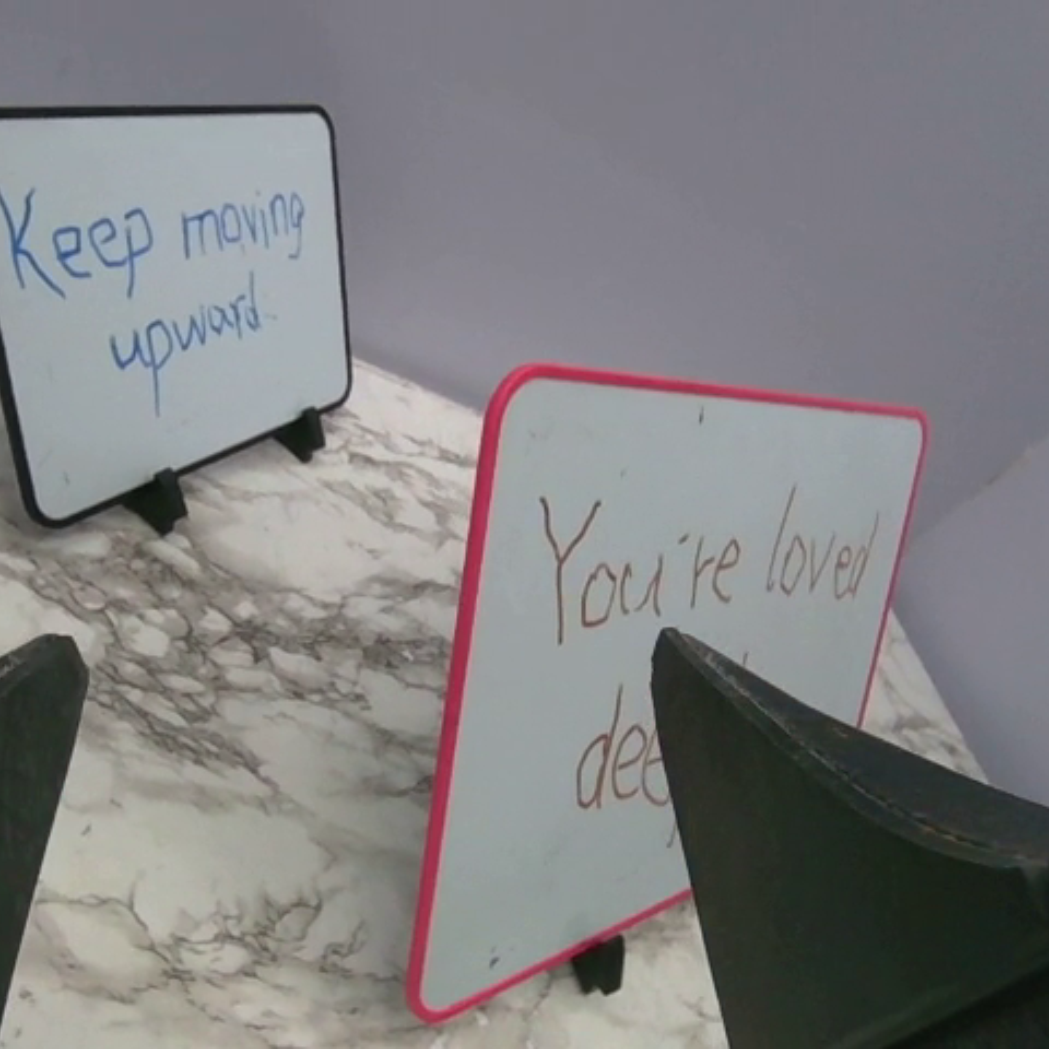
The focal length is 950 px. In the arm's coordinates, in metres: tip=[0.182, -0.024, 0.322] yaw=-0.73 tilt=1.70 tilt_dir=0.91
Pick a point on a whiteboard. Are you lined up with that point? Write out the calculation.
Whiteboard: at (147, 213)
Going straight down, the gripper lands: below the image
Offset right in the image: about -0.070 m
Offset up in the image: about 0.415 m
Image right, in the arm's axes = (cos(yaw), sin(yaw)) = (cos(-0.73), sin(-0.73)) = (0.745, -0.667)
Image up, in the arm's axes = (-sin(yaw), cos(yaw)) = (0.667, 0.745)
Move = offset right * image right + offset up * image up = -0.070 * (0.745, -0.667) + 0.415 * (0.667, 0.745) = (0.225, 0.356) m
Goal = tip + move = (0.182, -0.024) + (0.225, 0.356) = (0.407, 0.332) m
Length of the move = sqrt(0.225^2 + 0.356^2) = 0.421 m
Lined up (within 0.02 m)? 0.421 >= 0.02, so no
